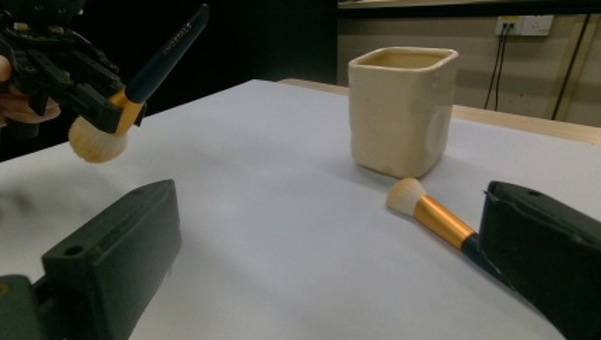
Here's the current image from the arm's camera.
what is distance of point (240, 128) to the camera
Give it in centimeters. Its depth is about 46.5 centimeters.
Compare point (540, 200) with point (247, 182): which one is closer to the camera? I'd say point (540, 200).
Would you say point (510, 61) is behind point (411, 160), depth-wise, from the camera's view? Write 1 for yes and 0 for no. 1
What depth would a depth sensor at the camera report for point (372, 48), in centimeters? About 161.6 centimeters from the camera.
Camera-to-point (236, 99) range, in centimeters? 59.1 centimeters from the camera.
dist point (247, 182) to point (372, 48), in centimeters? Roughly 150.4 centimeters.
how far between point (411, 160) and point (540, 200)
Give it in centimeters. Looks like 21.5 centimeters.
